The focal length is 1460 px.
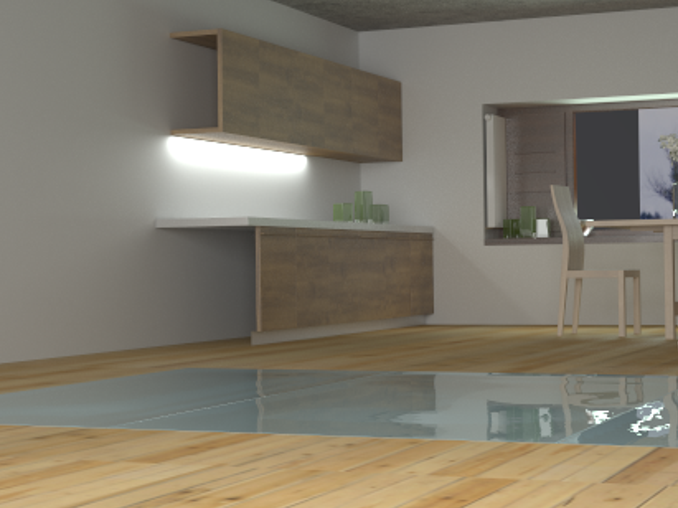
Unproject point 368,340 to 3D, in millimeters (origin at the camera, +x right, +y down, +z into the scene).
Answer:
(196, 566, 9559)

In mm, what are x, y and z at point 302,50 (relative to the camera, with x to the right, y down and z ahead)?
(-276, -1567, 11255)

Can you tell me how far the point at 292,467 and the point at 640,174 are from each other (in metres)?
8.59

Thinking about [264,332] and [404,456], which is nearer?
[404,456]

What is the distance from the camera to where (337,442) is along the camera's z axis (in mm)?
4075

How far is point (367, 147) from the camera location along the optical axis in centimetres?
1141

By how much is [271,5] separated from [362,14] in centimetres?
91

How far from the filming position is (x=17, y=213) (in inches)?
313

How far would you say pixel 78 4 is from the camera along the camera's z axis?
851cm

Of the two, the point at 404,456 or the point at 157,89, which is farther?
the point at 157,89

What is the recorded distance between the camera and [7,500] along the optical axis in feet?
10.4

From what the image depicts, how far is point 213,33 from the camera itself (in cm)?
931

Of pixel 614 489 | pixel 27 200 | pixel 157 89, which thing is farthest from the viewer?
pixel 157 89

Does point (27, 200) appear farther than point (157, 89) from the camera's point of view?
No

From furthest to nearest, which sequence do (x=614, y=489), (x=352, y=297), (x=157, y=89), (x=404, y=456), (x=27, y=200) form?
(x=352, y=297) → (x=157, y=89) → (x=27, y=200) → (x=404, y=456) → (x=614, y=489)

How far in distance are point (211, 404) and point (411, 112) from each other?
7093 mm

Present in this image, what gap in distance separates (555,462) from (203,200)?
6.44m

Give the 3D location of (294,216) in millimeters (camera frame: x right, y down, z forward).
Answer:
(-334, -281, 11077)

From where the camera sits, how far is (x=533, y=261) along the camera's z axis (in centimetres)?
1163

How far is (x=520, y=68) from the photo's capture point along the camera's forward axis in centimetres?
1167

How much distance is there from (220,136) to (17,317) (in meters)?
2.18

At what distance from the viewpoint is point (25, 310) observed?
8004 mm

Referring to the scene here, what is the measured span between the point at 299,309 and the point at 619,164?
348cm
